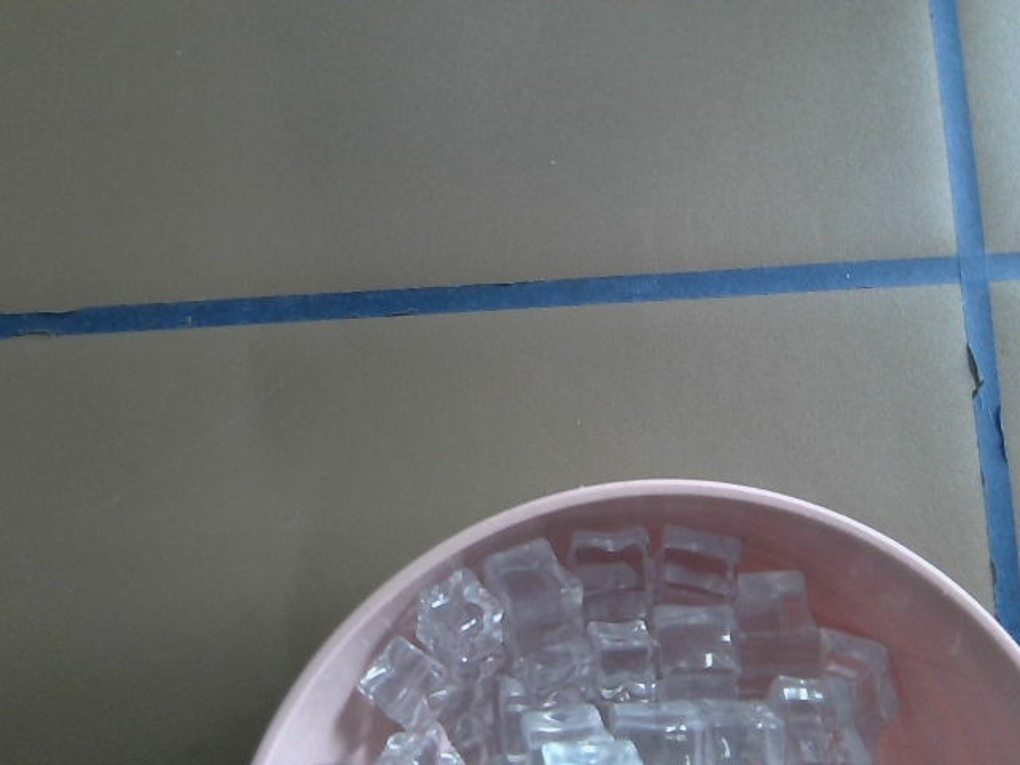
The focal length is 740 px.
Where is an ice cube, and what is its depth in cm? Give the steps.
Position in the image: (611, 561)
Opposite edges: (608, 532), (613, 620)
Size in the image = sqrt((613 - 608)^2 + (620 - 532)^2) = 88 px
Actual size ≈ 2.6 cm
Depth = focal length * actual size / size in the image = 740 * 2.6 / 88 = 21.9 cm
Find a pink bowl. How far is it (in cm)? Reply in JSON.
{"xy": [872, 588], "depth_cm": 19.5}
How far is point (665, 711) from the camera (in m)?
0.207
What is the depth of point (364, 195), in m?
0.276
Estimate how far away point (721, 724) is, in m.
0.205
